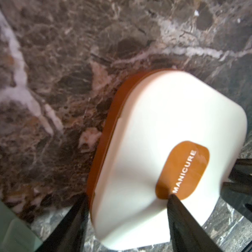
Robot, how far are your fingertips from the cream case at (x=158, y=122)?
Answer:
2.3 inches
